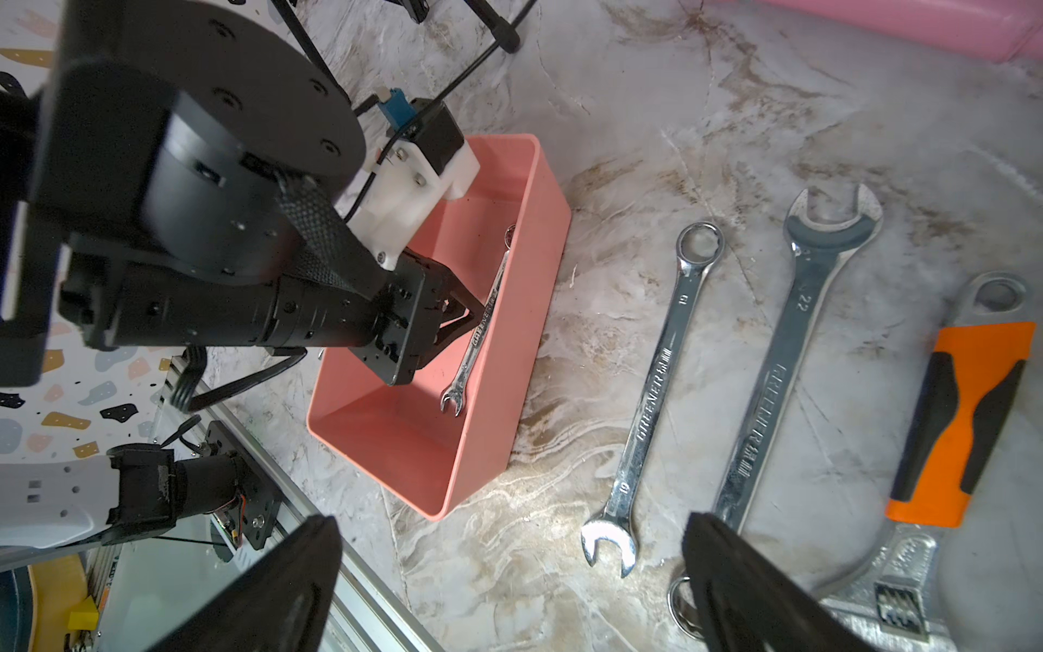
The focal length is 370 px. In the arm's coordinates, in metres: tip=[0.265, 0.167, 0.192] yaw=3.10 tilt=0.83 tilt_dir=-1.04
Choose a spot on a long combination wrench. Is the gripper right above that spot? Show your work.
Long combination wrench: pixel (823, 245)
Going straight down, the gripper lands at: (649, 457)
Gap right in the picture ≈ 0.104 m
Gap up in the picture ≈ 0.116 m
Picture right, in the arm's axes = (cos(yaw), sin(yaw)) = (cos(3.10), sin(3.10)) = (-0.999, 0.042)
Picture up, in the arm's axes = (-sin(yaw), cos(yaw)) = (-0.042, -0.999)
Move = gap right × picture right + gap up × picture up = 0.104 × (-0.999, 0.042) + 0.116 × (-0.042, -0.999) = (-0.109, -0.112) m
Target = tip + move = (0.265, 0.167) + (-0.109, -0.112) = (0.156, 0.055) m
Length of the move = √((-0.109)² + (-0.112)²) = 0.156 m
Lined up (within 0.02 m)? 0.156 ≥ 0.02, so no
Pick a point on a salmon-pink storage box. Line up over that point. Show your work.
Salmon-pink storage box: pixel (429, 453)
Going straight down, the gripper lands at: (649, 457)
Gap right in the picture ≈ -0.176 m
Gap up in the picture ≈ -0.007 m
Picture right, in the arm's axes = (cos(yaw), sin(yaw)) = (cos(3.10), sin(3.10)) = (-0.999, 0.042)
Picture up, in the arm's axes = (-sin(yaw), cos(yaw)) = (-0.042, -0.999)
Move = gap right × picture right + gap up × picture up = -0.176 × (-0.999, 0.042) + (-0.007) × (-0.042, -0.999) = (0.176, 0.000) m
Target = tip + move = (0.265, 0.167) + (0.176, 0.000) = (0.441, 0.167) m
Length of the move = √(0.176² + 0.000²) = 0.176 m
Lined up before moving (within 0.02 m)? 0.176 ≥ 0.02, so no
